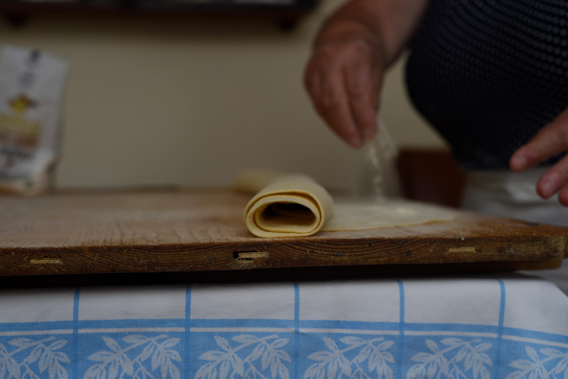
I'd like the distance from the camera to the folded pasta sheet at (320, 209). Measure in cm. 80.2
